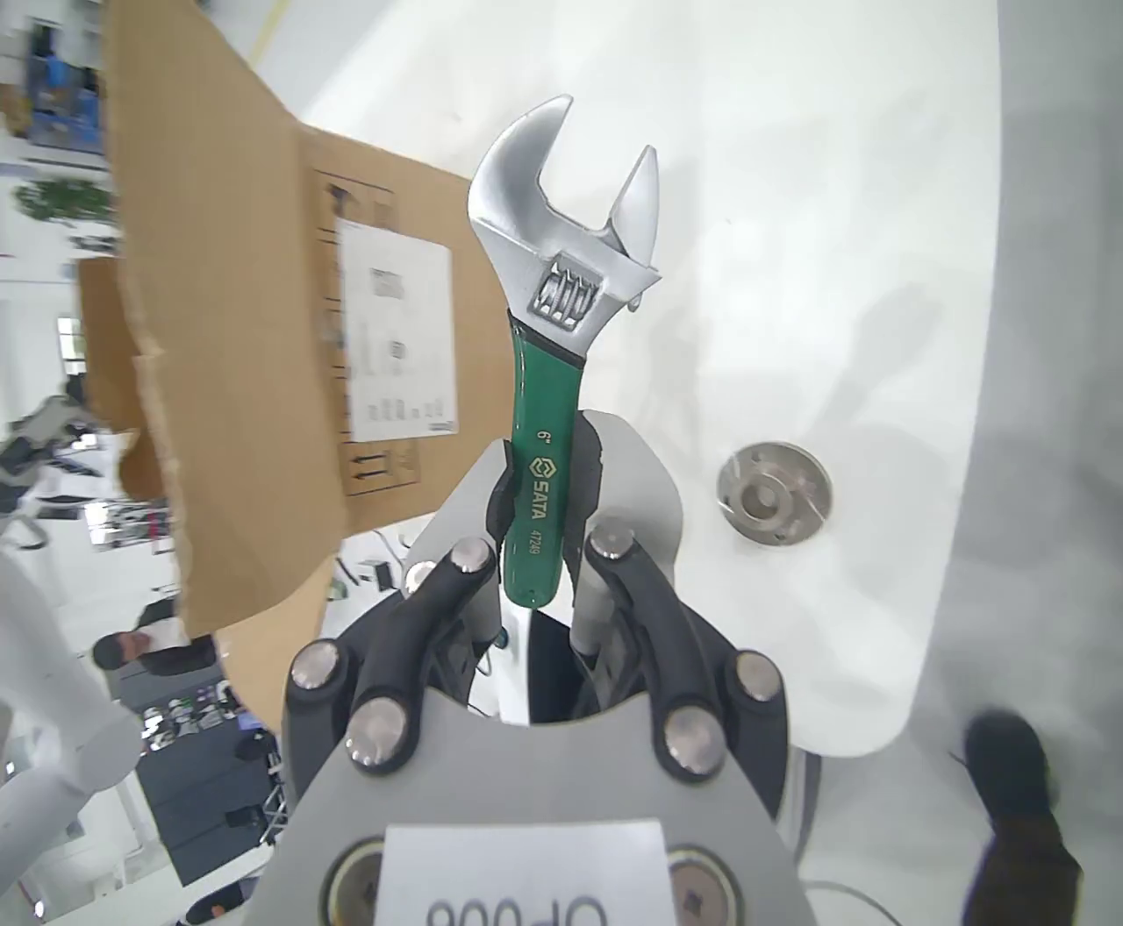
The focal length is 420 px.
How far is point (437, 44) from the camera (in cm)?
36.5
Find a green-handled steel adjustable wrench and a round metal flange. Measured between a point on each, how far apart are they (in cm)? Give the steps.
Green-handled steel adjustable wrench: pixel (563, 261), depth ≈ 10.4 cm
Round metal flange: pixel (772, 493), depth ≈ 20.5 cm
Difference across the image ≈ 12.8 cm
Depth difference = 20.5 − 10.4 = 10.1 cm
Straight-line distance = √(difference across the image² + depth difference²) = √(12.8² + 10.1²) = 16.3 cm
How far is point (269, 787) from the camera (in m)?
4.217
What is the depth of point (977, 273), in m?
0.150
